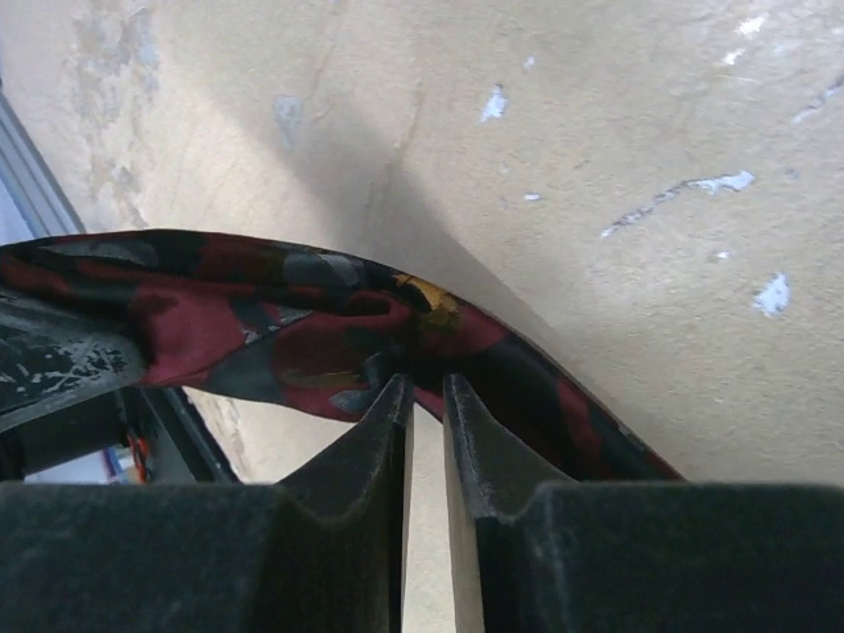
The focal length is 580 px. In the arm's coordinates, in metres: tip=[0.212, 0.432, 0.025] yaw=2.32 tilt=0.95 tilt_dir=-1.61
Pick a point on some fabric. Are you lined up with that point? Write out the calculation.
Fabric: pixel (285, 323)
Where the gripper would land if lowered vertically: (460, 372)
Error right in the image ≈ -0.013 m
Error up in the image ≈ 0.021 m
Image right, in the arm's axes = (cos(yaw), sin(yaw)) = (cos(2.32), sin(2.32)) = (-0.681, 0.732)
Image up, in the arm's axes = (-sin(yaw), cos(yaw)) = (-0.732, -0.681)
Move = error right · image right + error up · image up = -0.013 · (-0.681, 0.732) + 0.021 · (-0.732, -0.681) = (-0.007, -0.024) m
Target = tip + move = (0.212, 0.432) + (-0.007, -0.024) = (0.205, 0.408) m
Distance to move = √((-0.007)² + (-0.024)²) = 0.025 m
Lined up (within 0.02 m)? 0.025 ≥ 0.02, so no
